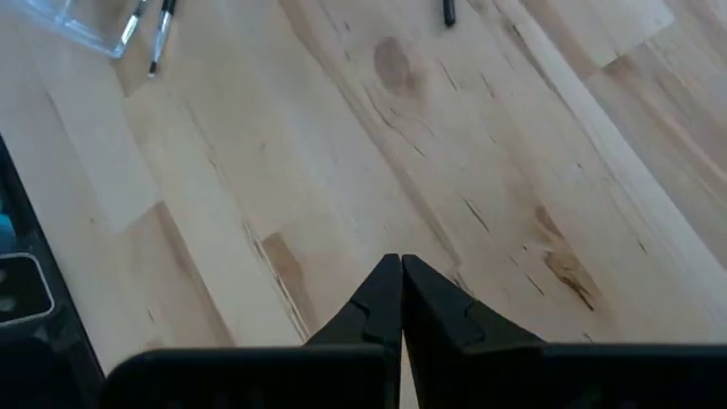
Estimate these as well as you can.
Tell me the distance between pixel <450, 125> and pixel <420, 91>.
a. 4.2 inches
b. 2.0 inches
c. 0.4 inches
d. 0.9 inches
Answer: d
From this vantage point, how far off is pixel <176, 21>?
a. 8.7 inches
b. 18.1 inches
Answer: a
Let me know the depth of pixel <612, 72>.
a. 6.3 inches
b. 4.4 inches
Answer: a
